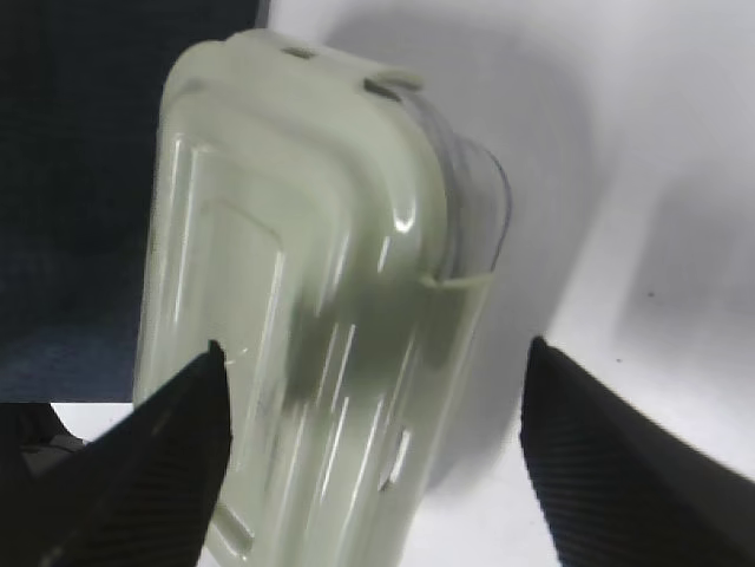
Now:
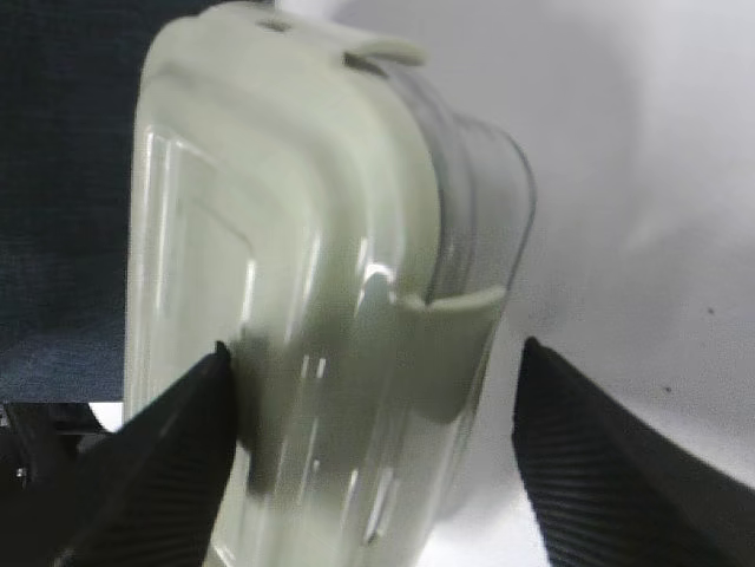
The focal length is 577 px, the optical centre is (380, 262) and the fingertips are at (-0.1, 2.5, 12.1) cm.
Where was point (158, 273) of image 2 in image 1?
[180, 268]
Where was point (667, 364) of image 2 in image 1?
[616, 338]
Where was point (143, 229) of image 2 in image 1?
[167, 227]
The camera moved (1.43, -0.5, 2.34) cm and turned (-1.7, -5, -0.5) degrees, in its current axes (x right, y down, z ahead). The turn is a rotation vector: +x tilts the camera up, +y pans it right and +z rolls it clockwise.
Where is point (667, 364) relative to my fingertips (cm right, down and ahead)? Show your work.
In image 1: (616, 338)
Lens distortion: small
Corrected for the turn = (616, 338) rotated by (1.7, 5, 0.5) degrees = (675, 326)
Shift in y = 326 − 364 = -38 px
Pixels from centre = 326 − 262 = 64 px
Depth = (focal length × move down − pixels from centre × move ahead) ÷ shift = (577 × (-0.5) − 64 × 2.34) ÷ (-38) = (-288.5 − 149.76) ÷ (-38) = -438.26 ÷ (-38) = 11.5 cm
Right of the camera = (x − centre x) × depth ÷ focal length = (667 − 380) × 11.5 ÷ 577 = 5.7 cm
Down from the camera = (y − centre y) × depth ÷ focal length = (364 − 262) × 11.5 ÷ 577 = 2.0 cm
Offset = (right, down, depth) − fingertips = (5.7, 2.0, 11.5) − (-0.1, 2.5, 12.1) = (5.8, -0.5, -0.6) cm
Between the fingers? no
